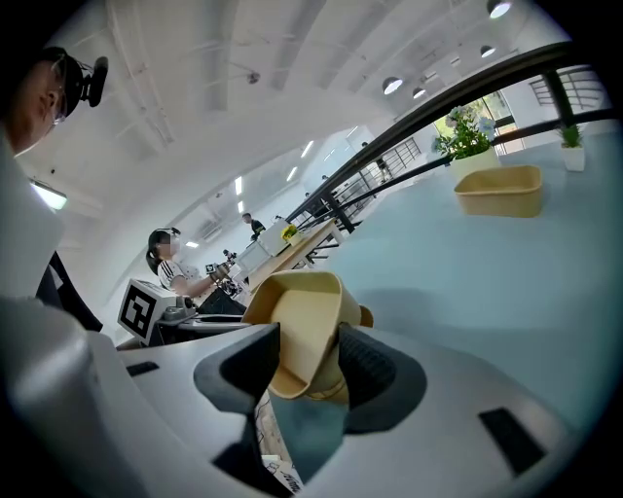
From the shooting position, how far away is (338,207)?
1160mm

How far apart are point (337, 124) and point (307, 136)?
1.11 m

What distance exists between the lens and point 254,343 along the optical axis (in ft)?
0.24

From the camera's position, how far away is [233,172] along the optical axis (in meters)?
2.10

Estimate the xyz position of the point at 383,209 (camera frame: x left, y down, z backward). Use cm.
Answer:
(-28.4, -16.3, -52.5)

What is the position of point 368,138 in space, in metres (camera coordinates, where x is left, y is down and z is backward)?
(-1.937, -3.740, -3.966)

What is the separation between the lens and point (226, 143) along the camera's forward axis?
200.4cm

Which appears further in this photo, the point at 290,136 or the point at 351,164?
the point at 290,136

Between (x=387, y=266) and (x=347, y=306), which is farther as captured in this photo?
(x=387, y=266)

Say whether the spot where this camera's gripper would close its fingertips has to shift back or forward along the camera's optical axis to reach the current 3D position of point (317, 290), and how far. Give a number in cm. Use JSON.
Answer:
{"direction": "forward", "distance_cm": 5.0}

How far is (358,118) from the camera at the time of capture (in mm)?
3300

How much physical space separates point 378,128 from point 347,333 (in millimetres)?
6163

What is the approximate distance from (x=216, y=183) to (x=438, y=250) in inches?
106.58

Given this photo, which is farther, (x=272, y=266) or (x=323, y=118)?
(x=323, y=118)

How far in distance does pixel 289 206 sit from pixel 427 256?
6.11 metres

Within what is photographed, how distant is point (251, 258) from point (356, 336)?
1644mm

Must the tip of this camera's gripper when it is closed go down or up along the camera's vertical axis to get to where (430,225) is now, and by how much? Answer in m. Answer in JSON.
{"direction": "up", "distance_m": 0.109}

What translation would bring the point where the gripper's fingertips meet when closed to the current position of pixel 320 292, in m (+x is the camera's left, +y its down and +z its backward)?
(-0.019, -0.009, -0.049)

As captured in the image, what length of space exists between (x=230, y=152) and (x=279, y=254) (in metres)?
2.16

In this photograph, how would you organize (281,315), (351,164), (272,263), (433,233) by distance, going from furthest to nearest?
(272,263)
(351,164)
(433,233)
(281,315)

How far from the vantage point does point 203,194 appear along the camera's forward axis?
1922mm

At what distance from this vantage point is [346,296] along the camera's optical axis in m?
0.11

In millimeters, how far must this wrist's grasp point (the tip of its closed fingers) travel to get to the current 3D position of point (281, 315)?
74

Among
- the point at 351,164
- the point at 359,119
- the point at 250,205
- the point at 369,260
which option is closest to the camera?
the point at 369,260

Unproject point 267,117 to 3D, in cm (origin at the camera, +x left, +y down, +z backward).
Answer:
(84.7, -267.4, -225.4)

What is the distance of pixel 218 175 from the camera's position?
200.2 cm

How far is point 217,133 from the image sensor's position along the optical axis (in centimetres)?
191.8
